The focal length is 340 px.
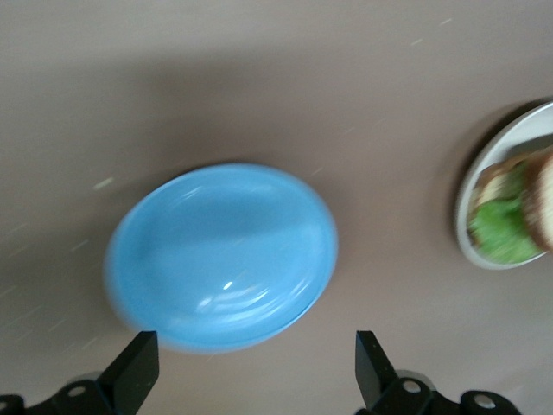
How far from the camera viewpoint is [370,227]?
0.36m

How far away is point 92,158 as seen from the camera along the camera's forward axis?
25.6 centimetres

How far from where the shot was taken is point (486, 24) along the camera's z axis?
28.7cm

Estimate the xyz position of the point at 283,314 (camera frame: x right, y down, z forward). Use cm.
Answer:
(0.5, 11.1, 36.1)

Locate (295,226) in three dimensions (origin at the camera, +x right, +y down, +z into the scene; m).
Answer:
(0.015, 0.014, 0.323)

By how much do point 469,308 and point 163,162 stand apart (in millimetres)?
447

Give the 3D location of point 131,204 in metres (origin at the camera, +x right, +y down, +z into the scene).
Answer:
(-0.124, -0.006, 0.280)

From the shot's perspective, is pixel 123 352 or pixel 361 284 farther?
pixel 361 284

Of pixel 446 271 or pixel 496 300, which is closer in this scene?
pixel 446 271

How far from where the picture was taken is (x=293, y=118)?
11.08 inches

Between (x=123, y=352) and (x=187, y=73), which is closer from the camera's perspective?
(x=123, y=352)

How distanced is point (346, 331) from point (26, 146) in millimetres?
380

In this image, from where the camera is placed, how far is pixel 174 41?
0.24m

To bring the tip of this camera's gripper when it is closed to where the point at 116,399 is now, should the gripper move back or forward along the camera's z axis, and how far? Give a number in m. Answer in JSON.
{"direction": "back", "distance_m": 0.050}

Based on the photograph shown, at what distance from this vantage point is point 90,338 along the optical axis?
1.081ft

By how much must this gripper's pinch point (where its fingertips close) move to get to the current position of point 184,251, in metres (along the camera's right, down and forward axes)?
(-0.077, -0.026, 0.142)

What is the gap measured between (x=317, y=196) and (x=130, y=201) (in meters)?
0.17

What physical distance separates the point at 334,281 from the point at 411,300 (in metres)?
0.12

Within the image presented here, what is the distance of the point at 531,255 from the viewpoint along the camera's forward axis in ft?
1.36

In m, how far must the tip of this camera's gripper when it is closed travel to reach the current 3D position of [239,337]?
0.21

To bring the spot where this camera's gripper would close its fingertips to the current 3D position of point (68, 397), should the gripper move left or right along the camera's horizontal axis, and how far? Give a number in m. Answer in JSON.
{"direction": "left", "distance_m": 0.053}

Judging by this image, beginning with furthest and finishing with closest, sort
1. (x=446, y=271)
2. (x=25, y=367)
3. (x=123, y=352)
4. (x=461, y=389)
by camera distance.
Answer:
(x=461, y=389), (x=446, y=271), (x=25, y=367), (x=123, y=352)

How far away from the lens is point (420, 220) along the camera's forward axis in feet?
1.21

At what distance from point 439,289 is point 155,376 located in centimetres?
38.7

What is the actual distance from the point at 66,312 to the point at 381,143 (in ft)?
1.10

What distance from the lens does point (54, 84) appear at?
0.23 metres

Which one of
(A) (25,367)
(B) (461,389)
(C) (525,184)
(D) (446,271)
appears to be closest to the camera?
(A) (25,367)
